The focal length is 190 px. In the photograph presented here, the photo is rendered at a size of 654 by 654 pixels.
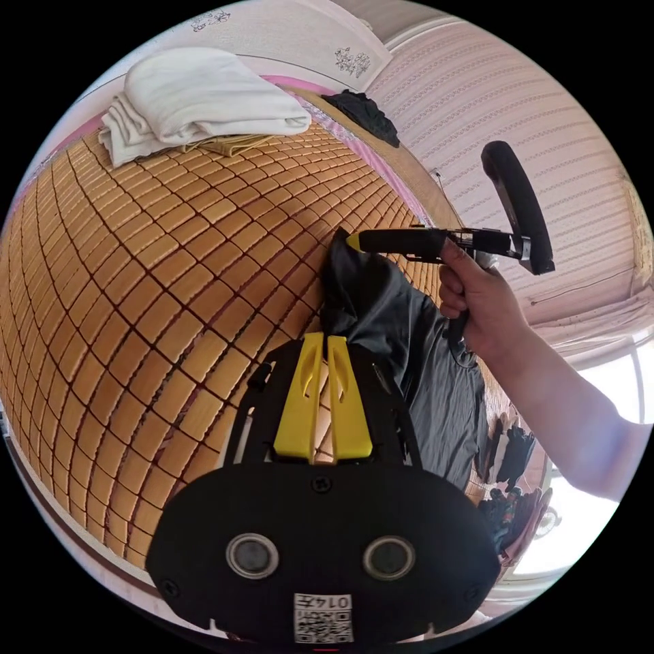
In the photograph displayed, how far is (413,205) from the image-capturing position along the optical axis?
0.569 meters

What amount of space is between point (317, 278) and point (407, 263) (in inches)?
10.24

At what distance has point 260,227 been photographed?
0.713 ft

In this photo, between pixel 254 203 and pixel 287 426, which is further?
pixel 254 203

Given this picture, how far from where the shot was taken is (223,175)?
7.74 inches

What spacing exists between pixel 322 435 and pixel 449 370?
393mm

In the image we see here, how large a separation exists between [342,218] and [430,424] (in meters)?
0.445

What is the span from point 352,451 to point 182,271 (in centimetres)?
21.5

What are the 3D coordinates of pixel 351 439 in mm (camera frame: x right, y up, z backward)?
(8, -39, -64)

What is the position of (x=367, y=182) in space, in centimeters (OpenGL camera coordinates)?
(9.9, 39.9, -40.9)

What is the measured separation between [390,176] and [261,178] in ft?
1.800

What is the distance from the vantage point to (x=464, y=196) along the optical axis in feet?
3.810

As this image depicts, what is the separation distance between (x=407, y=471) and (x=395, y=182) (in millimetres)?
799

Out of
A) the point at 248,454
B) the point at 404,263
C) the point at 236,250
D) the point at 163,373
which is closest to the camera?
the point at 248,454

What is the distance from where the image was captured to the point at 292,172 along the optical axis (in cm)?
27.1

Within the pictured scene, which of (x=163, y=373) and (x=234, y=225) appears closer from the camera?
(x=163, y=373)

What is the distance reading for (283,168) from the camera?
0.855 feet

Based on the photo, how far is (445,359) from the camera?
42.8 centimetres

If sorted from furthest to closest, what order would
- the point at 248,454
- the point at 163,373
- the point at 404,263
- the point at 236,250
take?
the point at 404,263 → the point at 236,250 → the point at 163,373 → the point at 248,454

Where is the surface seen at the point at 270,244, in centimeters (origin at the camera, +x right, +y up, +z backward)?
(-7.6, 11.2, -22.1)

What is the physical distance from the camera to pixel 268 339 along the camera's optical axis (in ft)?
0.650

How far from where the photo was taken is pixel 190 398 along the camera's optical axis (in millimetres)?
141

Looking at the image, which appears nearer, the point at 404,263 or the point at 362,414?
the point at 362,414
